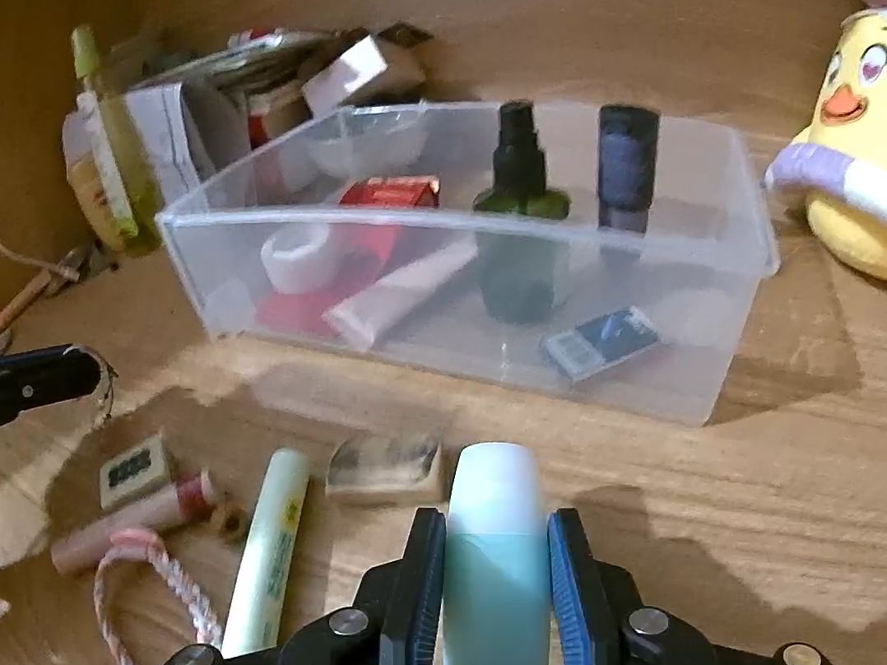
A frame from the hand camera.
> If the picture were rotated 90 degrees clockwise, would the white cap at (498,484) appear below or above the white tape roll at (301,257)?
Below
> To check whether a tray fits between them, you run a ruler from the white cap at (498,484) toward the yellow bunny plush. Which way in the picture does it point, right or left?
Right
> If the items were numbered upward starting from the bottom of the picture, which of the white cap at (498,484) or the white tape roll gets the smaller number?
The white cap
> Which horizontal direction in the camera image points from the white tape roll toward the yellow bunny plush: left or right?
Right
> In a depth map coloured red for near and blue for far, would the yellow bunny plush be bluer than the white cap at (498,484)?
Yes
